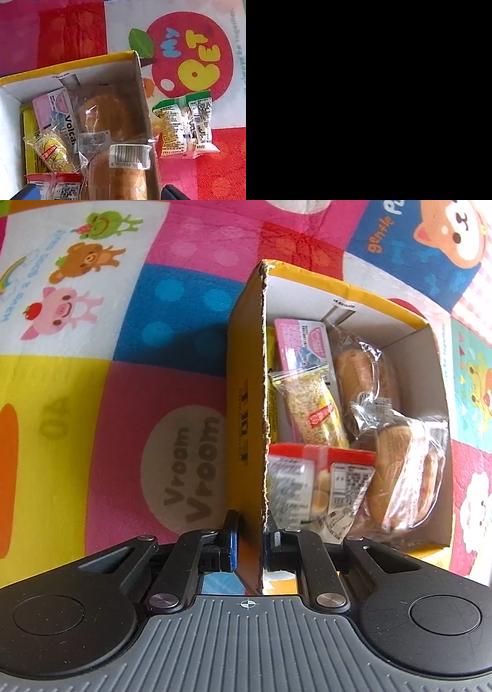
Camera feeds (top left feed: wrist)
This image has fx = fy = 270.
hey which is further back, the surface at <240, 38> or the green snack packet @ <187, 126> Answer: The surface at <240, 38>
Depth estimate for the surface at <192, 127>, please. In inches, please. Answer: 12.1 inches
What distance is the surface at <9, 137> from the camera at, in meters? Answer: 0.303 meters
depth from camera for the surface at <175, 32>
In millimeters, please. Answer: 368 millimeters
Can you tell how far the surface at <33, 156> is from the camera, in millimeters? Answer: 304 millimeters
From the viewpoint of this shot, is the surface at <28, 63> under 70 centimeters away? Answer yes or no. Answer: Yes
